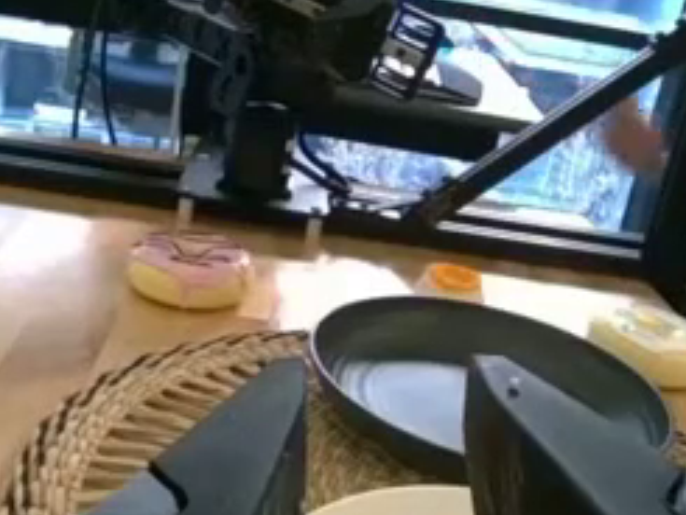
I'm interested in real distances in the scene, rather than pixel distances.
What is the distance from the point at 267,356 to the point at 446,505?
17.6 cm

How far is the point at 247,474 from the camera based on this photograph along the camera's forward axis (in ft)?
0.237

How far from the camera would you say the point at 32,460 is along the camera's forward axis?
39.4cm

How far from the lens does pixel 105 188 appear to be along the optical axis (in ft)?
2.478

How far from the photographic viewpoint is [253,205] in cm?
75.0

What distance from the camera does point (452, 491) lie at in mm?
384

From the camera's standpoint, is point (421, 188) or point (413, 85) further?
point (421, 188)

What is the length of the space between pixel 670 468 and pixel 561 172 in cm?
79.5

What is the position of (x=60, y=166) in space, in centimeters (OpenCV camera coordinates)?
(-24.3, -7.8, 76.8)

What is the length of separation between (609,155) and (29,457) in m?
0.612

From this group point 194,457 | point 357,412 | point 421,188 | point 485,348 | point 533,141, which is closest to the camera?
point 194,457

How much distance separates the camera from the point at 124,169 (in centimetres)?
79.2

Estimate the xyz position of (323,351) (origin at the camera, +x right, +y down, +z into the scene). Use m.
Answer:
(-0.012, 0.052, 0.503)

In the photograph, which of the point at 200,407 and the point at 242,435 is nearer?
the point at 242,435

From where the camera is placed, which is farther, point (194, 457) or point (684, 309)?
point (684, 309)

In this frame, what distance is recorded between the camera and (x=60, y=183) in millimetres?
753

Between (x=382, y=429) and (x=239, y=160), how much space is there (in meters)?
0.367

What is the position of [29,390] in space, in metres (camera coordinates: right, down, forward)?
(-0.160, 0.068, 0.458)

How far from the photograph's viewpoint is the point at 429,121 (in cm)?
103.3

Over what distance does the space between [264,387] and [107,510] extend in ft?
0.097

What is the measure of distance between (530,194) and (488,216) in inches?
2.78

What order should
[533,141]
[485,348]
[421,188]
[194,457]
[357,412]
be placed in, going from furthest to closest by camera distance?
1. [421,188]
2. [533,141]
3. [485,348]
4. [357,412]
5. [194,457]

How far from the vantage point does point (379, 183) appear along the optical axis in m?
0.838
